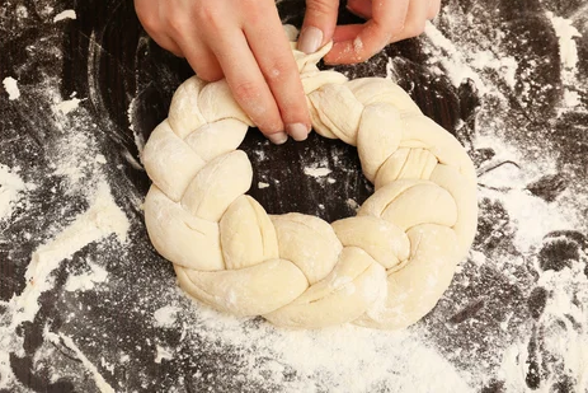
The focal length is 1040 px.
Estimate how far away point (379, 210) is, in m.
0.640
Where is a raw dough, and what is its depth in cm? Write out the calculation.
Pixel: (307, 247)
Edge pixels: (150, 193), (475, 224)
Span in pixels = √((475 − 150)² + (224 − 193)²) = 326 px
Physical span ≈ 20.0 cm
Depth = focal length × physical span / span in pixels = 1040 × 20.0 / 326 = 63.8 cm
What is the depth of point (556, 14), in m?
0.759
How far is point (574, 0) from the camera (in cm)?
76.6
